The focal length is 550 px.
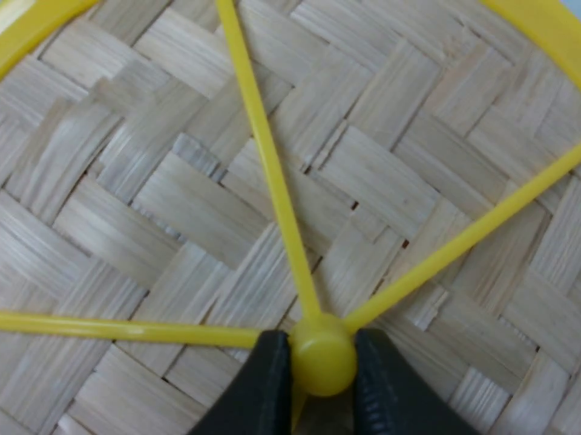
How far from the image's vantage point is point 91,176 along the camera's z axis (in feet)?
0.394

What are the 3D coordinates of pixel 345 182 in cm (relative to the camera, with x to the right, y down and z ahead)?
(1.2, -0.8, 12.4)

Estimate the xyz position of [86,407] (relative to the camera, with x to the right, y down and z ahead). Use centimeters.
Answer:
(-4.2, 4.0, 11.5)

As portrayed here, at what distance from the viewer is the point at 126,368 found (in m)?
0.116

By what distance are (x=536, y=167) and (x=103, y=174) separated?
0.323 ft

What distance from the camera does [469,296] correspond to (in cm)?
12.3

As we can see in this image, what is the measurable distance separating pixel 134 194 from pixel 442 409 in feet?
0.249

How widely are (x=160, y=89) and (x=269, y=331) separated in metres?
0.059

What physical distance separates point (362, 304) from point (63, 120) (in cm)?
7.7

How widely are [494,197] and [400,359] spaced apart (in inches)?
1.94

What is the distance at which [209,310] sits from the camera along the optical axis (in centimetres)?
11.8

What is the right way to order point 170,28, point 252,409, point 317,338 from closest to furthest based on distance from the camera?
point 252,409, point 317,338, point 170,28

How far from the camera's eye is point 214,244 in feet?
0.392

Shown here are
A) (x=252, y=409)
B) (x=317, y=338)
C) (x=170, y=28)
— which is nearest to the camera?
(x=252, y=409)

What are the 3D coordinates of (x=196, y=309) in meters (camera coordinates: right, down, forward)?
(-0.020, 0.020, 0.118)

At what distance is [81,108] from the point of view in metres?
0.124

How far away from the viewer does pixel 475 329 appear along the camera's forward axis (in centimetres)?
12.2

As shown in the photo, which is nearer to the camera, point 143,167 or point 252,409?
point 252,409

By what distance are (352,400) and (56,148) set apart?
0.084 m

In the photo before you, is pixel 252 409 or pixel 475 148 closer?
pixel 252 409

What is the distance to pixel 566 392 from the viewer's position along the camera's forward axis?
0.122 meters

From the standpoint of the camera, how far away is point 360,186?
12.4 cm
